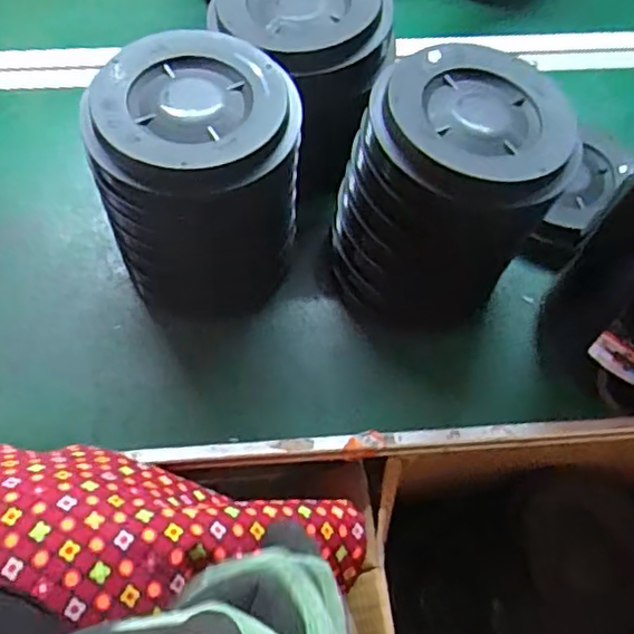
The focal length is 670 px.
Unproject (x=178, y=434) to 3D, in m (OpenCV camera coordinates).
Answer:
(-0.089, 0.075, 0.428)

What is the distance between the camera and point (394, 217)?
398 mm

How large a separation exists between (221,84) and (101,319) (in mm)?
183

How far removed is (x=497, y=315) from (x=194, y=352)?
0.707ft

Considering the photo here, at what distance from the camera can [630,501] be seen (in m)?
0.543

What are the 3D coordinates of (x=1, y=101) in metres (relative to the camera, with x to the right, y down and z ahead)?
(-0.265, -0.181, 0.563)

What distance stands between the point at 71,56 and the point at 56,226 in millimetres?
178

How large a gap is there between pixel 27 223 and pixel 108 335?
117mm

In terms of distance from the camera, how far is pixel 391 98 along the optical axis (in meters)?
0.372

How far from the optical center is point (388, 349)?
468mm

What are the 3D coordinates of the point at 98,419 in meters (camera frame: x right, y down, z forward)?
(-0.139, 0.065, 0.427)

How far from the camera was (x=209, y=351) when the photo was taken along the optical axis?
0.459 m

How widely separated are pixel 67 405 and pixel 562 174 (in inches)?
13.00

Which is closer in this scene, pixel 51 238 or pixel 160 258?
pixel 160 258

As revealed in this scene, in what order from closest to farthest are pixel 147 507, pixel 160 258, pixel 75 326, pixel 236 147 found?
pixel 147 507
pixel 236 147
pixel 160 258
pixel 75 326

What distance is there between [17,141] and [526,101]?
0.391 meters

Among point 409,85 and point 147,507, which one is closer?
point 147,507

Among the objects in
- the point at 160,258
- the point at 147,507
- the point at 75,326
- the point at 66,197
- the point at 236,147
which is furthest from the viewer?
the point at 66,197

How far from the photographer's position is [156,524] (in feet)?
0.977

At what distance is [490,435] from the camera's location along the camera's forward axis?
1.428ft

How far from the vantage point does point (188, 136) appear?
37.1 cm

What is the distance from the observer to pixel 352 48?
42.8cm

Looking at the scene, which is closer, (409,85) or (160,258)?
(409,85)
